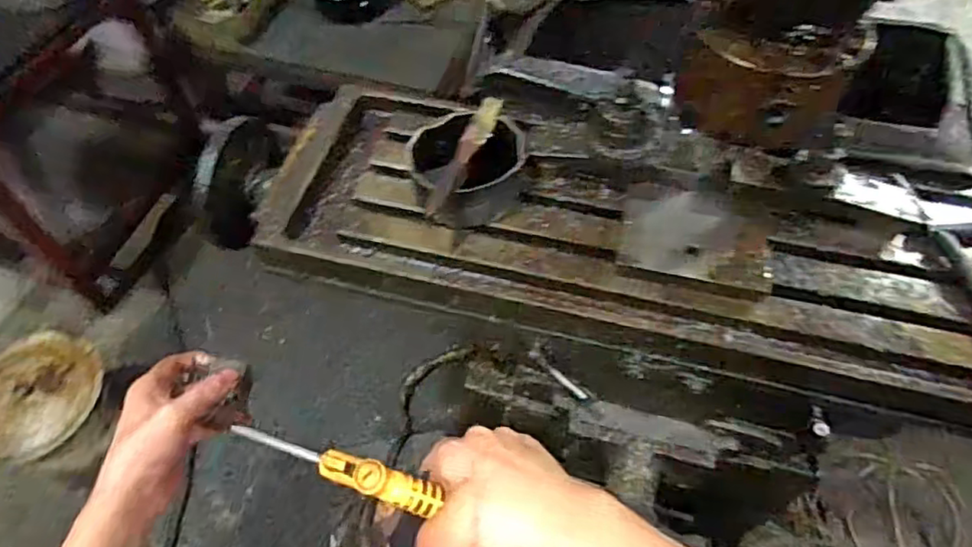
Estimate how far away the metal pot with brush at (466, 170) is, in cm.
59.3
